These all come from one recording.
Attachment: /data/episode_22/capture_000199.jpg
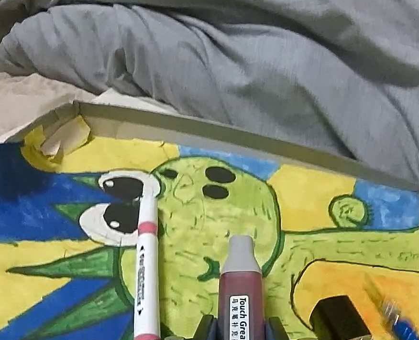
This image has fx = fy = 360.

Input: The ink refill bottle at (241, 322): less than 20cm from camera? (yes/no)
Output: yes
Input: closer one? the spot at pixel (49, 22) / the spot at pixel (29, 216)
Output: the spot at pixel (29, 216)
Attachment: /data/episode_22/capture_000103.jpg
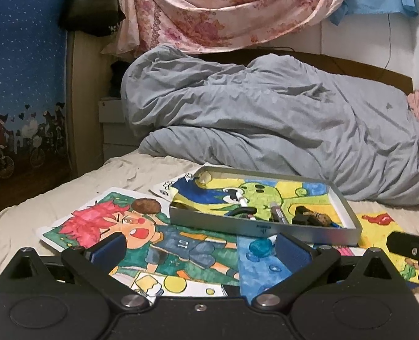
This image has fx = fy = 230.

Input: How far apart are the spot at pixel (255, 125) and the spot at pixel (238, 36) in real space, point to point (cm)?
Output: 82.8cm
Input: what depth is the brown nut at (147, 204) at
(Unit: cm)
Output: 45.6cm
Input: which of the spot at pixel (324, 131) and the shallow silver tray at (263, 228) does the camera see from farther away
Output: the spot at pixel (324, 131)
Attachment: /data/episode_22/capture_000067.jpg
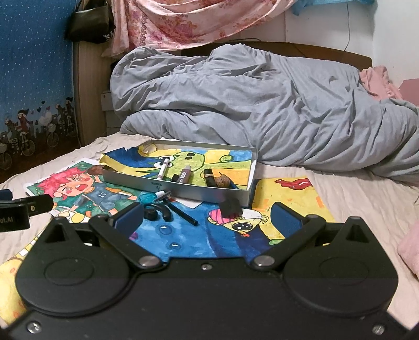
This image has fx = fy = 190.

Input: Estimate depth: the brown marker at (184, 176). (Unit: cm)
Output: 41.8cm
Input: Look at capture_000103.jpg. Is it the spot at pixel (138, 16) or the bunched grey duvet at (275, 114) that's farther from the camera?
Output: the spot at pixel (138, 16)
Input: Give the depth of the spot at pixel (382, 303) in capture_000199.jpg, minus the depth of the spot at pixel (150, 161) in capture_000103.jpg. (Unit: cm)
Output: -54.4cm
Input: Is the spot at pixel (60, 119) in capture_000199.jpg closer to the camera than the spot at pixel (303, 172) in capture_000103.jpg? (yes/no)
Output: yes
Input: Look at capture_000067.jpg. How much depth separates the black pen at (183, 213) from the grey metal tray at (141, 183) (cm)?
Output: 6.6cm
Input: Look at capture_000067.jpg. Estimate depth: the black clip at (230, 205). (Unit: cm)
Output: 32.7cm
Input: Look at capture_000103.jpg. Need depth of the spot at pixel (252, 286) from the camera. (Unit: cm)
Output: 26.3cm
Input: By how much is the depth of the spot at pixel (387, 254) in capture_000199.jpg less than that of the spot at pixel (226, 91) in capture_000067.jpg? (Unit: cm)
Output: 39.5cm
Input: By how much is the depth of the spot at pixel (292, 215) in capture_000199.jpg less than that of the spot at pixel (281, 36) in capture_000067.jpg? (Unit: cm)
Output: 86.7cm
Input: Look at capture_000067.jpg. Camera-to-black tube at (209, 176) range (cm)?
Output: 40.9cm
